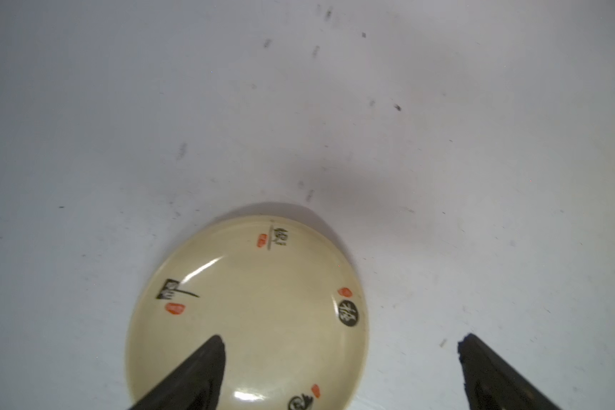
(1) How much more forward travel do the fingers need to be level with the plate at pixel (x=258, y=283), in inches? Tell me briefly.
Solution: Still 2.9 in.
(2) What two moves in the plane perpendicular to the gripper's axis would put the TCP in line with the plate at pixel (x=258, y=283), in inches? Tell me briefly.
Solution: You'd move 2.4 in to the left and 1.5 in down.
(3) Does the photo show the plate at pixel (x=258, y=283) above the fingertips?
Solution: Yes.
